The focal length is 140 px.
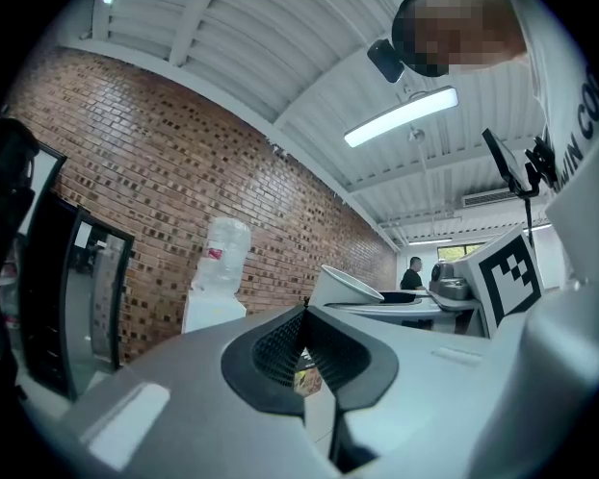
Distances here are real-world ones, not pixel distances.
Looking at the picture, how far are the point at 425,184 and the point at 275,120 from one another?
2.559m

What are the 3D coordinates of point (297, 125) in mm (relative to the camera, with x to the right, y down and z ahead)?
(-39, -1466, 1581)

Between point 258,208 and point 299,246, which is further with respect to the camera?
point 299,246

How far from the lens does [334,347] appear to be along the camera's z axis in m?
0.073

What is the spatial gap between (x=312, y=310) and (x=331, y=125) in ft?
6.799

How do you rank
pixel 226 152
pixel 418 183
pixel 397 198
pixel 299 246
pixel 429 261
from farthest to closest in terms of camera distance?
pixel 429 261 > pixel 397 198 > pixel 418 183 > pixel 299 246 > pixel 226 152

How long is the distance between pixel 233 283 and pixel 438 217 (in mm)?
3775

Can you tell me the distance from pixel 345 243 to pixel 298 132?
5.681 feet

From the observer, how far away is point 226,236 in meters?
0.723

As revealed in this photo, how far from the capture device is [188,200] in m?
0.880

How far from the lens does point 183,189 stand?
0.856 m

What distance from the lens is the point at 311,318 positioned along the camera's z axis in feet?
0.312

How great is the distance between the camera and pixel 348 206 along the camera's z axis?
2.334 metres

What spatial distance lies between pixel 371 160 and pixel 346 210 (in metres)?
0.870

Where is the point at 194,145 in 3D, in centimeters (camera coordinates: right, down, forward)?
(-84.4, -74.5, 89.4)

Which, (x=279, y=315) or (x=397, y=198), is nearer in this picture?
(x=279, y=315)

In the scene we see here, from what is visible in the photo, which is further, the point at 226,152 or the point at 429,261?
the point at 429,261

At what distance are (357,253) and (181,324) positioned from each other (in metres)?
2.473

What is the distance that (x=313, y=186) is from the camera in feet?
5.858

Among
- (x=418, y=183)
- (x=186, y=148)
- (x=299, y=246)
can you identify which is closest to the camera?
(x=186, y=148)

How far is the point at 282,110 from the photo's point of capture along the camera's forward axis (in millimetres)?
1402

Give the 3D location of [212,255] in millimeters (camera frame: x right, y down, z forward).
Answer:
(-444, 81, 680)

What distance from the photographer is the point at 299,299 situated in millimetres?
1459
